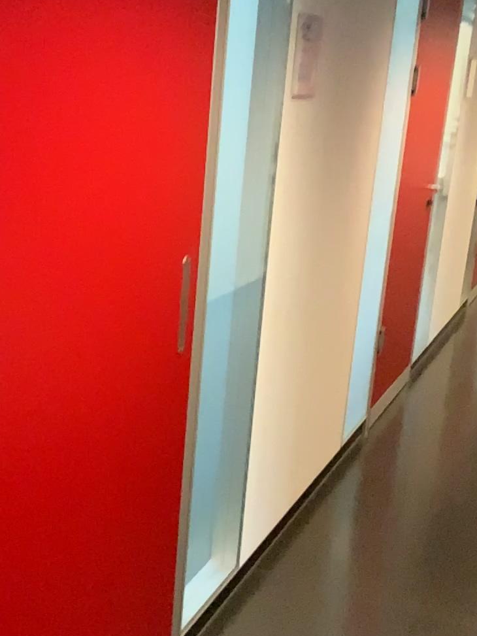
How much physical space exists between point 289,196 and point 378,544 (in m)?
1.31

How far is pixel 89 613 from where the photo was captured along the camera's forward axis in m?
2.17

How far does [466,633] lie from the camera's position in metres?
3.07

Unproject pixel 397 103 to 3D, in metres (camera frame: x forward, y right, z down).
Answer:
(4.28, 0.65, -0.87)

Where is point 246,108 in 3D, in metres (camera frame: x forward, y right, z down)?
(2.85, 0.02, -0.57)

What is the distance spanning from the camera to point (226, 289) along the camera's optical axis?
2864mm

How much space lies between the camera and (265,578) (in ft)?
10.8

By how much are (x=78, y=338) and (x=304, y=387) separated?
1.69m

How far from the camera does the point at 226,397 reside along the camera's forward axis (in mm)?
2909

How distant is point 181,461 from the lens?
259cm

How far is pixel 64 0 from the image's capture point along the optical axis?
5.56 feet

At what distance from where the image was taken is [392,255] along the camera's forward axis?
471 cm

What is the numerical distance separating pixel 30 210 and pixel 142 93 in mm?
442

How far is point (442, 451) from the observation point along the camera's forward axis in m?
4.63

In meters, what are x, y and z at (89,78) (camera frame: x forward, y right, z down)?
(1.81, -0.26, -0.41)
